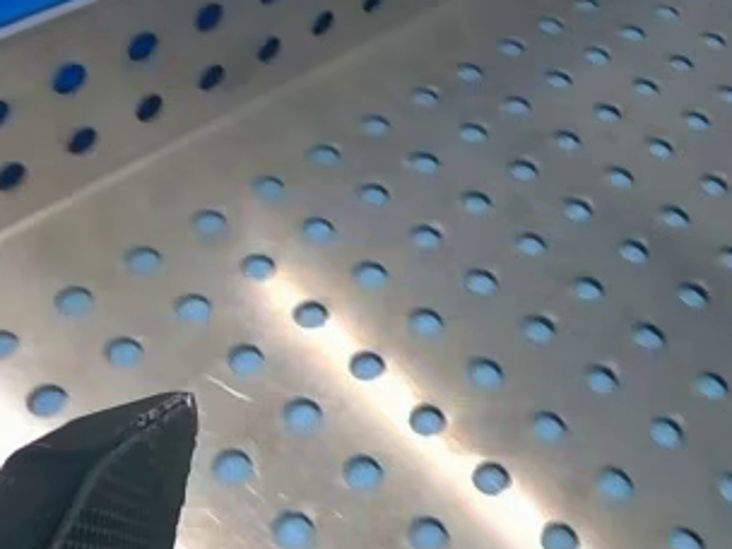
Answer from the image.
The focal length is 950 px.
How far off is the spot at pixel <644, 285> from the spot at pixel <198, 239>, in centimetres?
About 9.5 centimetres, straight-line.
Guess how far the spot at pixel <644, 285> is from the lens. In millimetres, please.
Around 203 millimetres.
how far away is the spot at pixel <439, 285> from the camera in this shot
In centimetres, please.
The depth is 19.7 centimetres.
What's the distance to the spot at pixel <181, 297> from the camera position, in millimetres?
188 millimetres from the camera.
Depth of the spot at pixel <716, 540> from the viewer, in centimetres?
16.6 centimetres from the camera.
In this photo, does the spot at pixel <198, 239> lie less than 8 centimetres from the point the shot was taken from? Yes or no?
No
